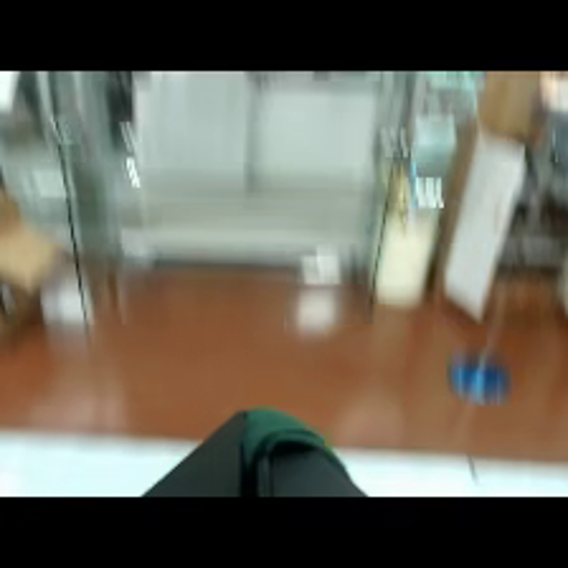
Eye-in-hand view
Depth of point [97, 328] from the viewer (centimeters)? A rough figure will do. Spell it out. one hundred twenty-one centimetres
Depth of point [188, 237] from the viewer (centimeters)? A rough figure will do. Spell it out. one hundred forty-two centimetres
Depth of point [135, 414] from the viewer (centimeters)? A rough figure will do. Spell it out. one hundred centimetres
